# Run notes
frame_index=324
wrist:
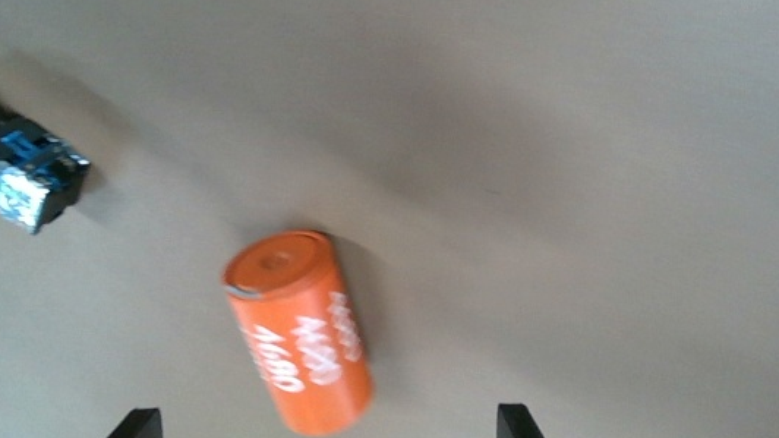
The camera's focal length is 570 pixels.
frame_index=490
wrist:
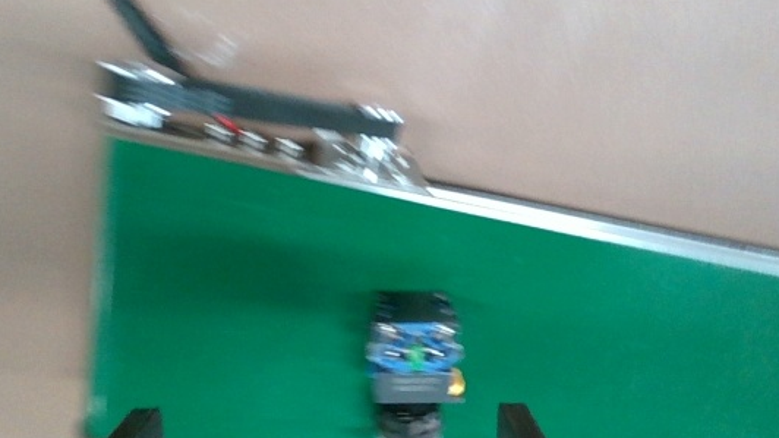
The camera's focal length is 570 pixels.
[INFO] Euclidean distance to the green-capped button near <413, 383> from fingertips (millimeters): 91
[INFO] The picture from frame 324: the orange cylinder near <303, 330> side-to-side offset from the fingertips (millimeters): left: 16
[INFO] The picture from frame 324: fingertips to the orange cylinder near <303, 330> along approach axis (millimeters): 60
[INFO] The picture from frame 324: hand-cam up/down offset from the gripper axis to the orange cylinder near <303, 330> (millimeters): up: 7
